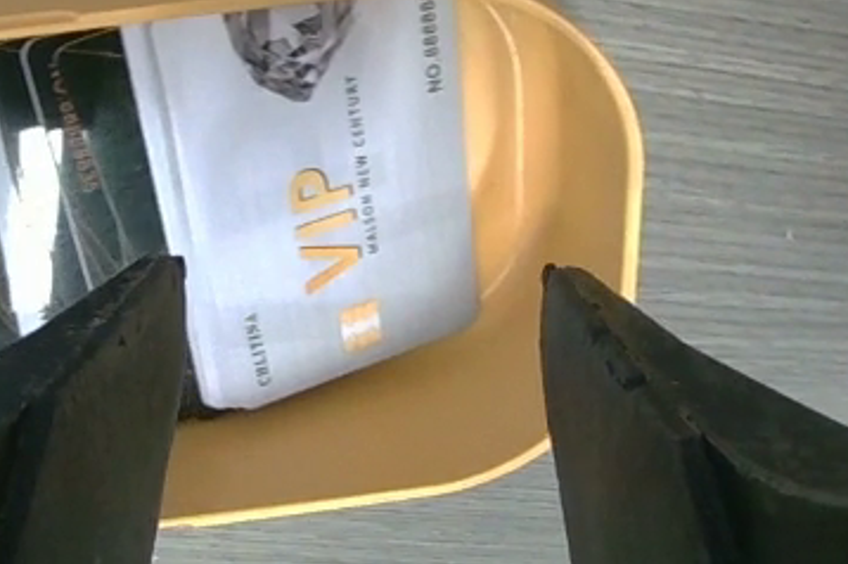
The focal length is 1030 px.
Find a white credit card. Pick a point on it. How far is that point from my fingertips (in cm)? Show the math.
Where the fingertips would meet: at (359, 281), depth ~ 14.9 cm
White credit card: at (297, 98), depth ~ 17.8 cm
Forward = object depth - fingertip depth = 17.8 - 14.9 = 2.9 cm
Right of the fingertips ~ -1.1 cm
Down from the fingertips ~ -2.8 cm
Total distance = sqrt(forward**2 + right**2 + down**2) = sqrt(2.9**2 + (-1.1)**2 + (-2.8)**2) = 4.2 cm
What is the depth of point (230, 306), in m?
0.192
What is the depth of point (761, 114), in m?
0.212
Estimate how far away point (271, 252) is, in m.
0.190
